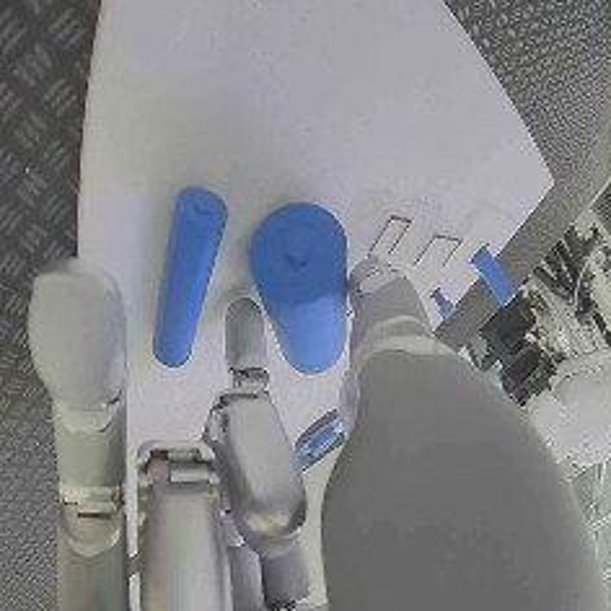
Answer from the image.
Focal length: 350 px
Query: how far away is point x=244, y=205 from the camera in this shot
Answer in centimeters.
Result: From the lens, point x=244, y=205 is about 11 centimeters away.
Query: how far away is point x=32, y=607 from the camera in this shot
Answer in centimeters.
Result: From the lens, point x=32, y=607 is about 21 centimeters away.
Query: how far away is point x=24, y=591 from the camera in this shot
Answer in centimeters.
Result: From the lens, point x=24, y=591 is about 18 centimeters away.
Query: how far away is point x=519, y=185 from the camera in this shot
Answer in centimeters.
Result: From the lens, point x=519, y=185 is about 24 centimeters away.
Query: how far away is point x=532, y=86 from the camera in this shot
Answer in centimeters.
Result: From the lens, point x=532, y=86 is about 16 centimeters away.
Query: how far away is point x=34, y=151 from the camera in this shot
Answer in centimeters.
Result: From the lens, point x=34, y=151 is about 6 centimeters away.
